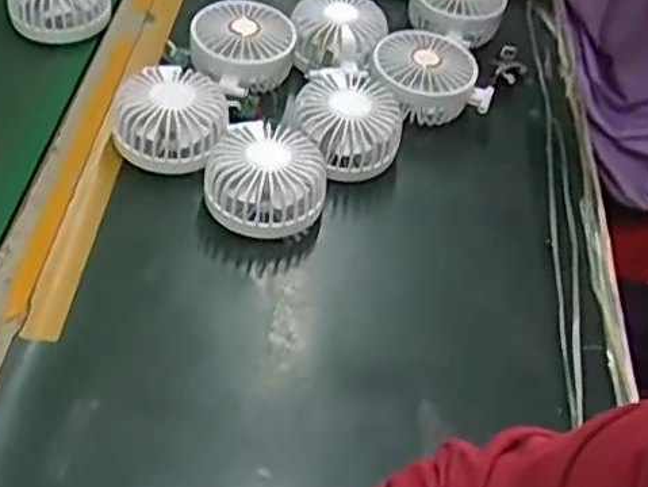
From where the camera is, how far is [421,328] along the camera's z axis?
0.554 meters

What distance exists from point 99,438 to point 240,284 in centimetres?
14.5

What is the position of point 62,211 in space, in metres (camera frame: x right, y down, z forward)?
(-0.184, -0.022, 0.577)

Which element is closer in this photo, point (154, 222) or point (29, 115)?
point (154, 222)

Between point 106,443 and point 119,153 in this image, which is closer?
point 106,443

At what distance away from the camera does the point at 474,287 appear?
56.6 cm

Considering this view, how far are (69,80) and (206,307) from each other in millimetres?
313

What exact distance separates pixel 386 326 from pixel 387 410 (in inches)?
2.28

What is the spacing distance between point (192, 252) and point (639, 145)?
561 mm

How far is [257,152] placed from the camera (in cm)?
58.6

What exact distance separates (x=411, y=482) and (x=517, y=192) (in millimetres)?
313

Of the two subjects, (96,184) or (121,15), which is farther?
(121,15)

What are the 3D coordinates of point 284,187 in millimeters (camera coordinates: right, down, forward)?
(-27, -39, 574)

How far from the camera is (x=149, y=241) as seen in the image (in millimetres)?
576

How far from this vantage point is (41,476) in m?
0.463

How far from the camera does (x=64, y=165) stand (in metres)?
0.610

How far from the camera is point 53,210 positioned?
0.578m

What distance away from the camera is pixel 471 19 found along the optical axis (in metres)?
0.742

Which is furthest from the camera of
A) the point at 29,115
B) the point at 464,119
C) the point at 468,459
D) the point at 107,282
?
the point at 29,115

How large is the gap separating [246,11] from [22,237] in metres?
0.280

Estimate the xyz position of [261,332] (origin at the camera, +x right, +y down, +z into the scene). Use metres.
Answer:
(-0.042, 0.060, 0.555)

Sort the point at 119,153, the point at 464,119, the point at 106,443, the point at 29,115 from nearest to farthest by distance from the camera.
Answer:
the point at 106,443 < the point at 119,153 < the point at 464,119 < the point at 29,115

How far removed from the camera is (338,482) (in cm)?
50.3
